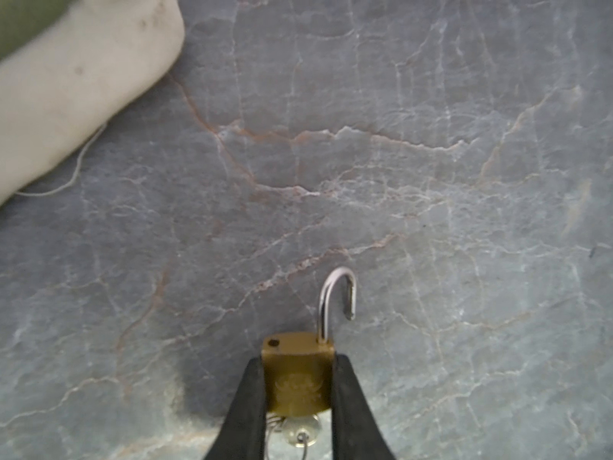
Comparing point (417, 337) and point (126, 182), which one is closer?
point (126, 182)

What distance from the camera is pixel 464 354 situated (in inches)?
4.61

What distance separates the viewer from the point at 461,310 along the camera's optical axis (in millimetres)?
115

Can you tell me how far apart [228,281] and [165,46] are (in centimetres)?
7.3

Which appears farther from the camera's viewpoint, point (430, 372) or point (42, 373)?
point (430, 372)

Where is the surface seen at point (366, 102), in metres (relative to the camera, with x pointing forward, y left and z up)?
(0.100, -0.023, 0.046)

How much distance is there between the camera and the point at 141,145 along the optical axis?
0.085 m

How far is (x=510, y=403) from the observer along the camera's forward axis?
0.124 meters

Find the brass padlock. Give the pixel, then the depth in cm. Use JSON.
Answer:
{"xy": [298, 386], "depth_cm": 8.2}

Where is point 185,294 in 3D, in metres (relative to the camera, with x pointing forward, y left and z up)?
(0.091, 0.044, -0.022)

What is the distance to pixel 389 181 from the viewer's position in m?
0.104

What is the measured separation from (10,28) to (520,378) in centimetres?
22.0

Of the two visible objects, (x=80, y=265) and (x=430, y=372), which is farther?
(x=430, y=372)

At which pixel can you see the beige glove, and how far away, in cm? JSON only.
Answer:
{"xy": [39, 100], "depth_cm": 7.0}

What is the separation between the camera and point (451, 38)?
105 mm

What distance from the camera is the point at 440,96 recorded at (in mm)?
106

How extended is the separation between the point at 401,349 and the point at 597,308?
0.101 meters

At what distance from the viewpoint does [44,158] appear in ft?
0.243

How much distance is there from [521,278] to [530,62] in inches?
3.41
